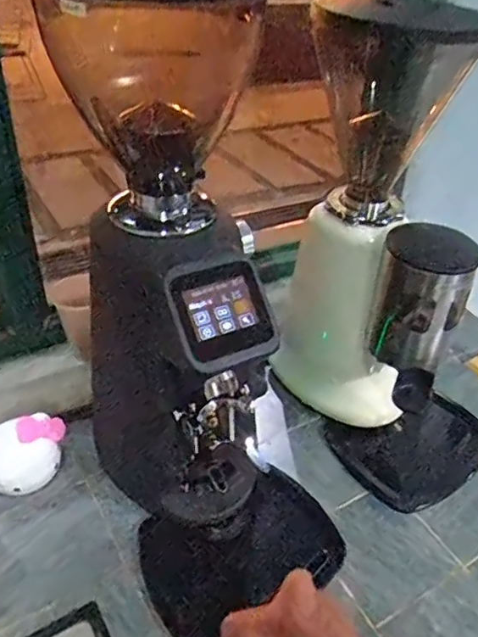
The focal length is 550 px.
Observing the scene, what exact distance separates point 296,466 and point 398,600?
22.1 centimetres

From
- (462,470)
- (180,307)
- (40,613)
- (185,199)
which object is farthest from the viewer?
(462,470)

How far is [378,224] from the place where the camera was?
77.1 centimetres

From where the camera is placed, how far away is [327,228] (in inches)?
31.72

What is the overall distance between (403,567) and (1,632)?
498 millimetres

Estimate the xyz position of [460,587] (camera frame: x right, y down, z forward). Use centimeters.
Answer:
(28.5, 34.5, 70.7)

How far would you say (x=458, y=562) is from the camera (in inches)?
28.80

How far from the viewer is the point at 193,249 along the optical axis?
599mm

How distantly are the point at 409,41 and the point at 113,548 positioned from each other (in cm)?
73.9

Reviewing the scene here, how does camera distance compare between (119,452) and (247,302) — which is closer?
(247,302)

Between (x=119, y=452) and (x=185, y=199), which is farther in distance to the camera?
(x=119, y=452)

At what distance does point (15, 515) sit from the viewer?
30.00 inches

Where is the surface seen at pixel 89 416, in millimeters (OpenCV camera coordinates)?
(-223, 145, 839)

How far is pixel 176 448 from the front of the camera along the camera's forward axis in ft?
2.292

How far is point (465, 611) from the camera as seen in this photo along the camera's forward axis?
68.4 centimetres

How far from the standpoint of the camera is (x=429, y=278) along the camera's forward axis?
697 millimetres

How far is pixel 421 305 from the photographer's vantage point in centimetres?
73.1

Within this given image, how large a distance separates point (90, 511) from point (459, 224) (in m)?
1.528

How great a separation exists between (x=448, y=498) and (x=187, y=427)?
16.36 inches

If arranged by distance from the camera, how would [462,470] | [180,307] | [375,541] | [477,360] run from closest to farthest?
[180,307] → [375,541] → [462,470] → [477,360]

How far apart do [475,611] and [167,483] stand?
416 mm

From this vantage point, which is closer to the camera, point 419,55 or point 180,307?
point 180,307

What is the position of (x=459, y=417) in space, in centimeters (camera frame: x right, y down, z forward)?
(36.9, 16.6, 91.5)
